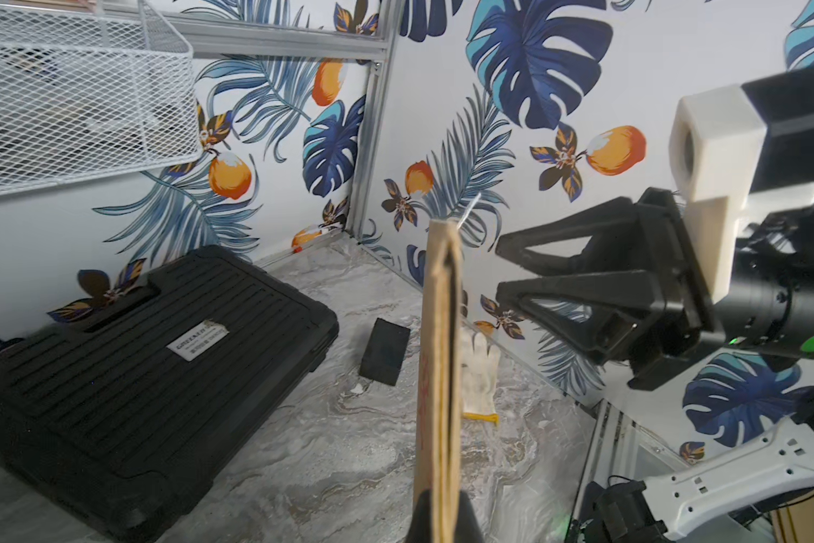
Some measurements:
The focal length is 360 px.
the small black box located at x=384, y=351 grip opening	0.070 metres
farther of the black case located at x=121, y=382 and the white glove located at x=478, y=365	the white glove
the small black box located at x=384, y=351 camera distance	0.659 metres
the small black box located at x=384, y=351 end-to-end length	0.112 metres
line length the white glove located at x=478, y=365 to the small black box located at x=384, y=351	0.204 metres
